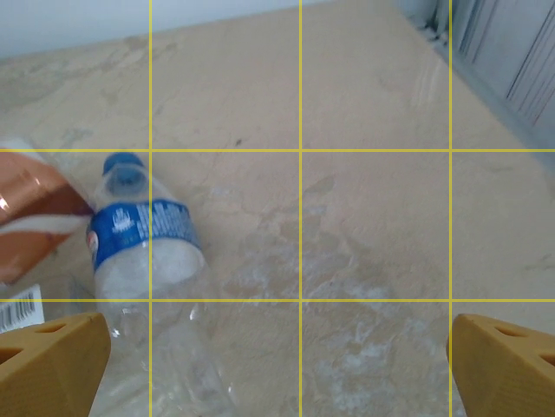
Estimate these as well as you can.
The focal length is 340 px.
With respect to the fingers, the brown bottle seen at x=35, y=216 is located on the left.
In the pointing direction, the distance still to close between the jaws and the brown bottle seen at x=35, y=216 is 7.6 cm.
